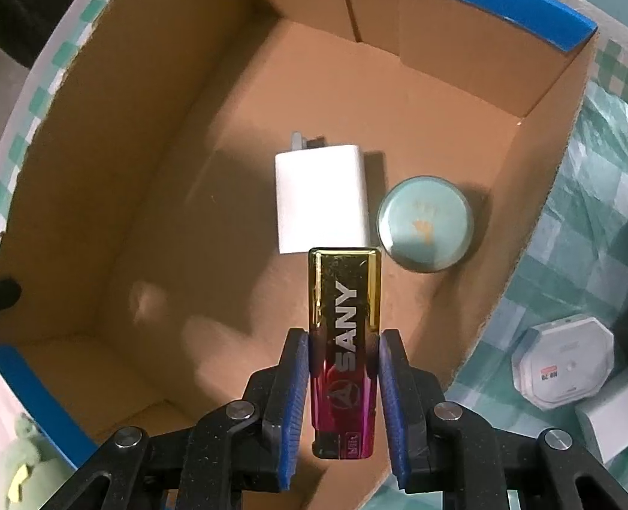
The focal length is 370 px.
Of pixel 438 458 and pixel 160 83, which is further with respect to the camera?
pixel 160 83

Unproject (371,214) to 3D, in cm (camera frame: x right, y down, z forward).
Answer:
(3.5, -2.5, 22.4)

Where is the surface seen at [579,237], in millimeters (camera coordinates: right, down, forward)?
(171, -11, 194)

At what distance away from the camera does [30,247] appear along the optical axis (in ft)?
0.592

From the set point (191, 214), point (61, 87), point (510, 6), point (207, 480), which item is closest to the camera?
point (207, 480)

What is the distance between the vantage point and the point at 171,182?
0.842 feet

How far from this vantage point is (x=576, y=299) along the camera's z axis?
19.4 cm

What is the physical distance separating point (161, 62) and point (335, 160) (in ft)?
0.443

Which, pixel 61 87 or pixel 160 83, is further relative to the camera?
pixel 160 83

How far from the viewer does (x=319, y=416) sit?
119 millimetres

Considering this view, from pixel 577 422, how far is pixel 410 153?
220mm

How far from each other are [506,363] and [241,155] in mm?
223

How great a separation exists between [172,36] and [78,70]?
7.1 centimetres

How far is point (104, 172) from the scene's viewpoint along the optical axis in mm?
214

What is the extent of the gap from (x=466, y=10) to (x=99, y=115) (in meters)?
0.210

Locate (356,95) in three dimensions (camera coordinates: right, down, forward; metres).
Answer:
(0.027, -0.106, 0.229)

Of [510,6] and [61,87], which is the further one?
[61,87]

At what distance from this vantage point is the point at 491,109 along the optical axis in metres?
0.209

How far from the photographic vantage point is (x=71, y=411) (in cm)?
17.6

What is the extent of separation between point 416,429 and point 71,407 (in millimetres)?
212

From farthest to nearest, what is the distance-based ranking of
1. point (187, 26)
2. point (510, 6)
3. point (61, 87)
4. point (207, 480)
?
point (187, 26), point (61, 87), point (510, 6), point (207, 480)

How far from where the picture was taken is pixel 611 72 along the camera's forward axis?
454mm

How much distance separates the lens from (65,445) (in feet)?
0.488
